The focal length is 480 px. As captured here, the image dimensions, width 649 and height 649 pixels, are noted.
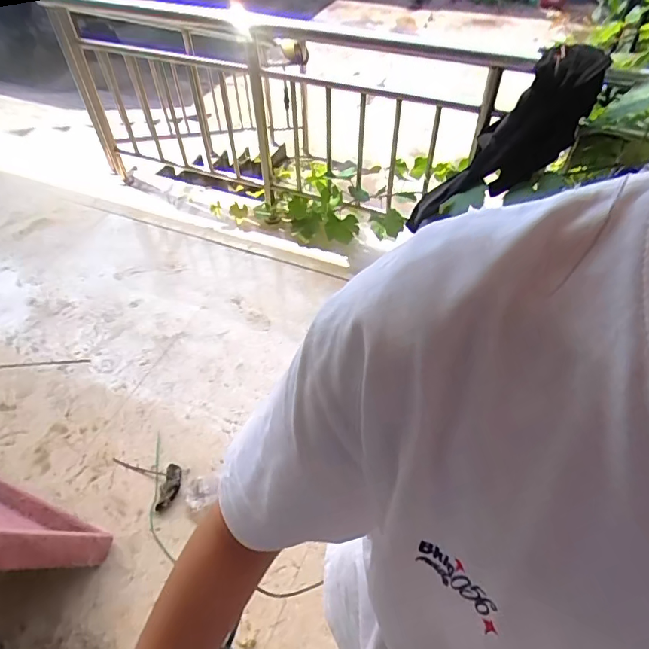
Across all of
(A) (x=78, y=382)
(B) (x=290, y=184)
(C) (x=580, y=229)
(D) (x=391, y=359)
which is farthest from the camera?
(B) (x=290, y=184)

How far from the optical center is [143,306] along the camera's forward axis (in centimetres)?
195.3

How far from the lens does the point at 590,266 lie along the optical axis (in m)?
0.184

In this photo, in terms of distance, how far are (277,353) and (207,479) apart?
0.526 m

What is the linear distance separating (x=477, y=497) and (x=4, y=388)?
1.941m

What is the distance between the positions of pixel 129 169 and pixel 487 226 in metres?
2.665

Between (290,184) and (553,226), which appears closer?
(553,226)

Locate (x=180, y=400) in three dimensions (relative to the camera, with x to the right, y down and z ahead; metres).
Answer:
(-0.505, 0.268, 1.683)

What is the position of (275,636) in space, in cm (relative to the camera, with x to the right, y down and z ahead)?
(-12.3, 79.0, 121.7)

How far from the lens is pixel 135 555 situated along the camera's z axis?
4.498ft

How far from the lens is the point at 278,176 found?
2156mm

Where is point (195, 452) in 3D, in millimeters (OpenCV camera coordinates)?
(-420, 418, 1564)

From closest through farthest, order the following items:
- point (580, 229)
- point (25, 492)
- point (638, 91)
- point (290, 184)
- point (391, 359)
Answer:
point (580, 229) < point (391, 359) < point (638, 91) < point (25, 492) < point (290, 184)

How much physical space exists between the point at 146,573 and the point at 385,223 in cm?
145.0

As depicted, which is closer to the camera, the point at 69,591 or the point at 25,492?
the point at 69,591

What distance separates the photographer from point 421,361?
0.688 ft

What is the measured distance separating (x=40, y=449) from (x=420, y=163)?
166.7 cm

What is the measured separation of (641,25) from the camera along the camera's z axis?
130.1 cm

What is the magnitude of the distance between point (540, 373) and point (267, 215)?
215.1 cm

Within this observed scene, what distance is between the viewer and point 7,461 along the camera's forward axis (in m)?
1.533

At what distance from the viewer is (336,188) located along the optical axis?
1924 millimetres

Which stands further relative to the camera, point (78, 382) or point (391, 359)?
point (78, 382)

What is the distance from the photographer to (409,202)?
182.6cm
